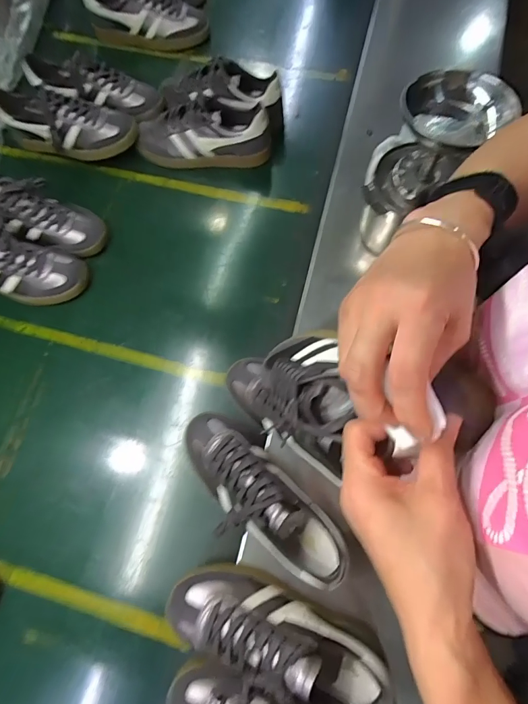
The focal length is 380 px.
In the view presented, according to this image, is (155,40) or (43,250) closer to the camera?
(43,250)

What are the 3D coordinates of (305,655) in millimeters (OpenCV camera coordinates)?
(43, 315, 390)

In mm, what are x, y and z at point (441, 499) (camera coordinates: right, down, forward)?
(101, 84, 214)

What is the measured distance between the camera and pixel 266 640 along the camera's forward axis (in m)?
0.410

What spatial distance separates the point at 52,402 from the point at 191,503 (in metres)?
0.283

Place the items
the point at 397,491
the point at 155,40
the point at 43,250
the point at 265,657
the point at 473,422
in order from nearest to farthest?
1. the point at 397,491
2. the point at 473,422
3. the point at 265,657
4. the point at 43,250
5. the point at 155,40

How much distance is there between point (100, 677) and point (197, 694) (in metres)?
0.172

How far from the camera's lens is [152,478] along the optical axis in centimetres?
57.9

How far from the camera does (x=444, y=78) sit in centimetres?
46.8

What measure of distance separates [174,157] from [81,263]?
0.286 m

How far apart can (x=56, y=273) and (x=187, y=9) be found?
701 mm

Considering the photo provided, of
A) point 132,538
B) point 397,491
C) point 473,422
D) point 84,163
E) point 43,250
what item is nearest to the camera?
point 397,491

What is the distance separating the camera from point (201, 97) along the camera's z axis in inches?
28.38

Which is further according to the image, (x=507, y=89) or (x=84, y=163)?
(x=84, y=163)

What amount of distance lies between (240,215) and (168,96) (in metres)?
0.341

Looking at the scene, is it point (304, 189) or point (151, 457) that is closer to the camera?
point (151, 457)

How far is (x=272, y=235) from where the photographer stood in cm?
68.3

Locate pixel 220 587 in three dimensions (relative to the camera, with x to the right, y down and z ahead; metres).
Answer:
(-0.053, 0.292, 0.465)

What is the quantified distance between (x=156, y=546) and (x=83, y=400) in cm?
25.7

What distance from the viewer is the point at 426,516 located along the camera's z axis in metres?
0.210

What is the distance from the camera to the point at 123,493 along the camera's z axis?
0.576 metres

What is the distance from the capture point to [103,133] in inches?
28.96

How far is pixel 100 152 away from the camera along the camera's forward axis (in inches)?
30.05
